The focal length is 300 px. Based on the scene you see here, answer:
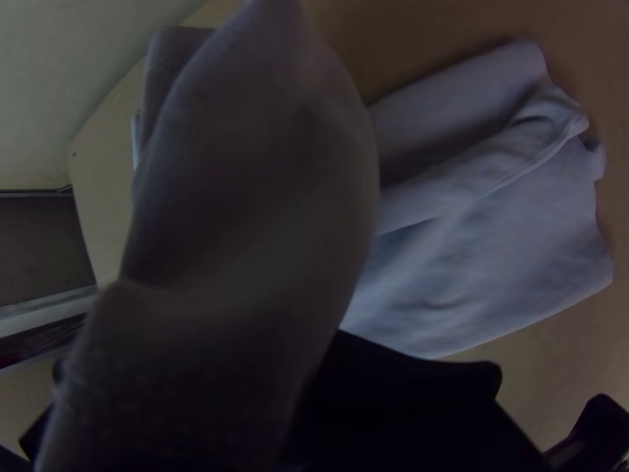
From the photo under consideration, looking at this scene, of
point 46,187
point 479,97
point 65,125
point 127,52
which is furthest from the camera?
point 46,187

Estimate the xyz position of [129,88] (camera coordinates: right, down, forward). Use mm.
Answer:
(-225, -188, 293)

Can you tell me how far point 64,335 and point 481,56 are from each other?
1.162m

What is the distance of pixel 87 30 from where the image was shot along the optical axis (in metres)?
0.202

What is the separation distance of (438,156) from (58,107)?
0.461m

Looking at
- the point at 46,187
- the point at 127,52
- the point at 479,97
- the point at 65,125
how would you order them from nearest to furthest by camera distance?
the point at 479,97
the point at 127,52
the point at 65,125
the point at 46,187

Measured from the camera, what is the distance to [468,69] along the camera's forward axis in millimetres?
188

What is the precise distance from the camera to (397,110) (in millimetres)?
210

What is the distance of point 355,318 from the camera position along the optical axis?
8.99 inches

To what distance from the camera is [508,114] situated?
0.180 meters

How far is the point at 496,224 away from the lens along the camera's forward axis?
0.192 meters

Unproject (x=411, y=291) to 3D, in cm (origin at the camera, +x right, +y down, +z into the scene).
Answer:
(7.2, 4.0, 21.3)

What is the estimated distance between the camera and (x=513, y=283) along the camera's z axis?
0.629ft

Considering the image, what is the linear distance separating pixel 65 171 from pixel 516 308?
68.2 centimetres

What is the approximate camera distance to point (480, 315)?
0.201 meters

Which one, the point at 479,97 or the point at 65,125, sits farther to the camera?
the point at 65,125

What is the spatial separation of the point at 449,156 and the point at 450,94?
0.049 m

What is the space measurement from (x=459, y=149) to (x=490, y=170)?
1.08 inches

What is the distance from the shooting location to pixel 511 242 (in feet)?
0.625

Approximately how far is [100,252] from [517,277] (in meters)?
0.464

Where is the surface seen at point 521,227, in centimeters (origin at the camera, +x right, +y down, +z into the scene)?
(15.6, -0.7, 18.8)

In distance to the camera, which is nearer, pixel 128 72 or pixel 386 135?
pixel 386 135

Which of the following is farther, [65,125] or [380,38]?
[65,125]
